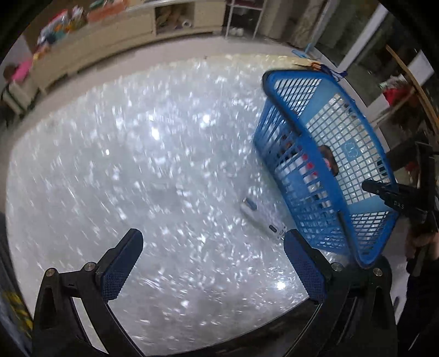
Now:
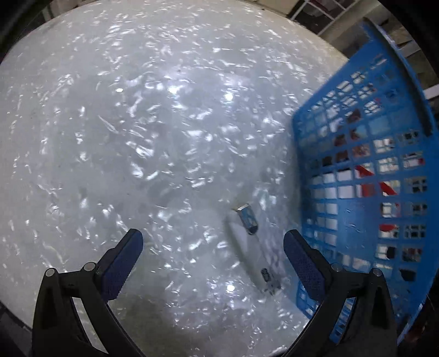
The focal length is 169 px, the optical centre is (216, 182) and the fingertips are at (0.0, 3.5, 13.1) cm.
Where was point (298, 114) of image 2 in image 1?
[255, 137]
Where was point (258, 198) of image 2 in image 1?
[251, 192]
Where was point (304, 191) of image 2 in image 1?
[276, 178]
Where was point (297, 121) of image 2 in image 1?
[256, 141]
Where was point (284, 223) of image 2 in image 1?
[272, 199]
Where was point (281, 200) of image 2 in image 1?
[265, 188]
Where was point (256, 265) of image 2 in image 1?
[265, 226]
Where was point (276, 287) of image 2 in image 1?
[283, 235]
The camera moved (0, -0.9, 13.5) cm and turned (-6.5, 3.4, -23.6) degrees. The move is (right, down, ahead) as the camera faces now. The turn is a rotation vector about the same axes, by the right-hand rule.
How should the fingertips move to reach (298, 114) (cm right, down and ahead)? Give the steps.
Same point in image 1: (255, 137)
Lens distortion: too large to triangulate
Depth by eye ≈ 15.4 cm
Right of the camera ≈ 8.8 cm
Down from the camera ≈ -7.3 cm
From the fingertips = (right, down, depth) - fingertips = (8.8, -7.3, 15.4) - (0.0, 3.5, 13.1) = (8.8, -10.8, 2.3) cm
Would closing now pinch that exact spot? no
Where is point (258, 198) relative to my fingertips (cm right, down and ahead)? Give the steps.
Same point in image 1: (251, 192)
Lens distortion: small
With the camera's turn undone = (251, 192) rotated by (6.5, -3.4, 23.6) degrees = (238, 184)
Shift in x = 238 - 258 = -20 px
Pixels from centre = 238 - 216 = 22 px
Depth = (focal length * move right - pixels from centre * move ahead) / shift = (169 * 0 - 22 * 13.5) / (-20) = (0 - 297) / (-20) = -297 / (-20) = 14.8 cm
Right of the camera ≈ 3.8 cm
Down from the camera ≈ 1.5 cm
From the fingertips = (right, down, depth) - fingertips = (3.8, 1.5, 14.8) - (0.0, 3.5, 13.1) = (3.8, -2.0, 1.7) cm
Would closing now pinch that exact spot? no
